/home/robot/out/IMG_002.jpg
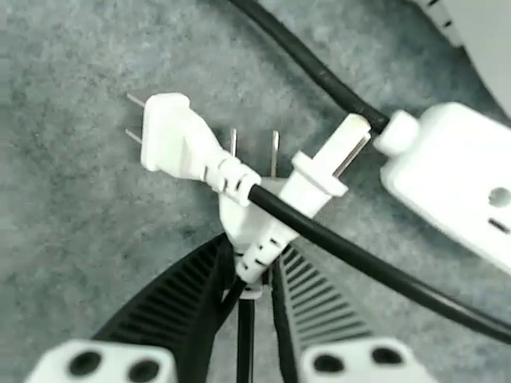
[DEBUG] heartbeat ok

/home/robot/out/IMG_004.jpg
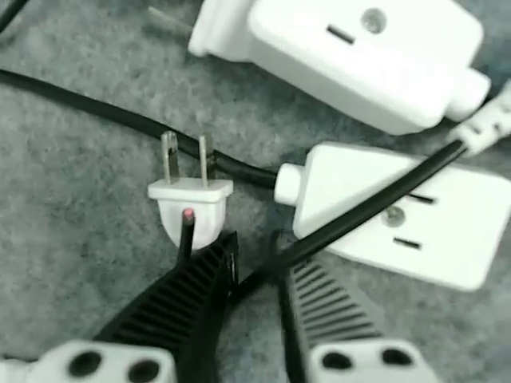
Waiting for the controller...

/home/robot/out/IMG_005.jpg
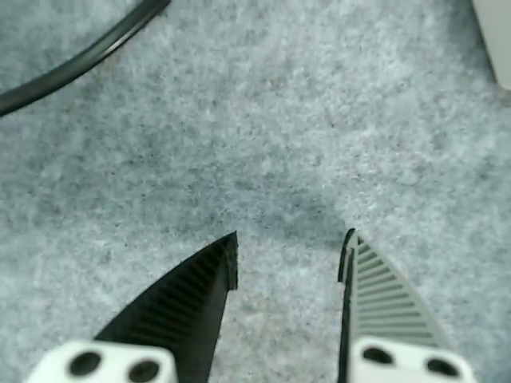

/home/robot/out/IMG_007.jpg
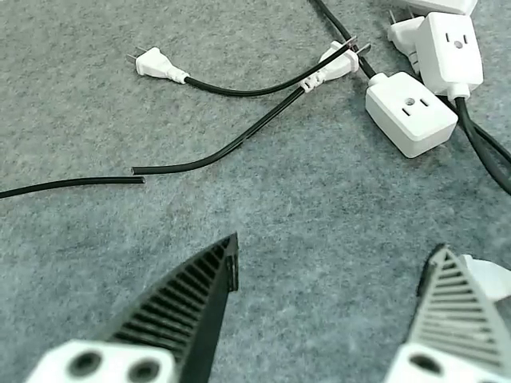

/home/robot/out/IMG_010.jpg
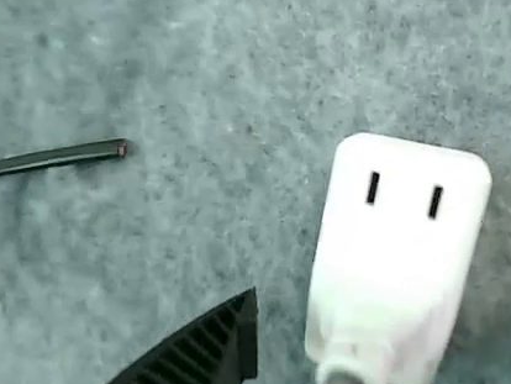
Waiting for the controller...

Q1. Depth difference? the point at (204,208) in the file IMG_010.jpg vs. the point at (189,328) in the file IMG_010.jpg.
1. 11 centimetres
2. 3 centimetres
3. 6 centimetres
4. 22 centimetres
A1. 2

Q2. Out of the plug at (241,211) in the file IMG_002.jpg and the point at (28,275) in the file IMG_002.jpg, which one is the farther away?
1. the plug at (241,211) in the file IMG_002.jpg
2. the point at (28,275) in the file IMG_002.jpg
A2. 2

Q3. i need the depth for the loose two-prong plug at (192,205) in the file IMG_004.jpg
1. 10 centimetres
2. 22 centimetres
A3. 1

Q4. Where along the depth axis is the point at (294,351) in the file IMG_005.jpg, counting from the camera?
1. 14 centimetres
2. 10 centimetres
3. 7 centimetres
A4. 1

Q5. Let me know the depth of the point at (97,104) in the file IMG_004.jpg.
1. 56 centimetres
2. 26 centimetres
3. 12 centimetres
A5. 3

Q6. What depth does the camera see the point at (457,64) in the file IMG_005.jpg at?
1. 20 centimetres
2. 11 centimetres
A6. 2

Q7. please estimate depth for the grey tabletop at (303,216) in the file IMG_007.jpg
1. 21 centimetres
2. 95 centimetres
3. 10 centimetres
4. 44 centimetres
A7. 1

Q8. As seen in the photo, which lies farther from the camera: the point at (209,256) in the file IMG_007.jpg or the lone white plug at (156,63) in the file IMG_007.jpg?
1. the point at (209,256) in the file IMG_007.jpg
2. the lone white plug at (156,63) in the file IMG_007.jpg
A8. 2

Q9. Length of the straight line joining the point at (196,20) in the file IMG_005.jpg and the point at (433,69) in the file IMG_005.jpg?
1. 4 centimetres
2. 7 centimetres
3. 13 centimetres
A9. 2

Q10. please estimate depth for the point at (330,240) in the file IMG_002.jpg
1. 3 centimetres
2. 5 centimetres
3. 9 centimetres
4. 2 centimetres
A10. 3

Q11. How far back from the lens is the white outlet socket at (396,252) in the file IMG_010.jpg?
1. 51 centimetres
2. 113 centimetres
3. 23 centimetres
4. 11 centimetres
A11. 4

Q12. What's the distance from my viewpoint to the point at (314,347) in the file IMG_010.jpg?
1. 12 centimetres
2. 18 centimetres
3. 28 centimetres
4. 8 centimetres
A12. 1

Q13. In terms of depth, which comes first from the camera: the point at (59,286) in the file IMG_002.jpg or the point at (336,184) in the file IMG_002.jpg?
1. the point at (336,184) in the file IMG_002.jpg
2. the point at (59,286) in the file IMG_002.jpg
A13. 1

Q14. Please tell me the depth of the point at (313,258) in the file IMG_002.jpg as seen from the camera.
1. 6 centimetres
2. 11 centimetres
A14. 2

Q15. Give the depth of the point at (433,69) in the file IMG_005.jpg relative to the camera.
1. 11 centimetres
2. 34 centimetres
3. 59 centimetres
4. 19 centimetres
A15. 1

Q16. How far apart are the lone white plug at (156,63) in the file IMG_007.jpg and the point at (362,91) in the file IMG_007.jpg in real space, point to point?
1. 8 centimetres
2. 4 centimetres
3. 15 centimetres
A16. 3

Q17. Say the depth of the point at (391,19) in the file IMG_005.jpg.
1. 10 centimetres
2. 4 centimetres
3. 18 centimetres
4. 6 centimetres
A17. 1

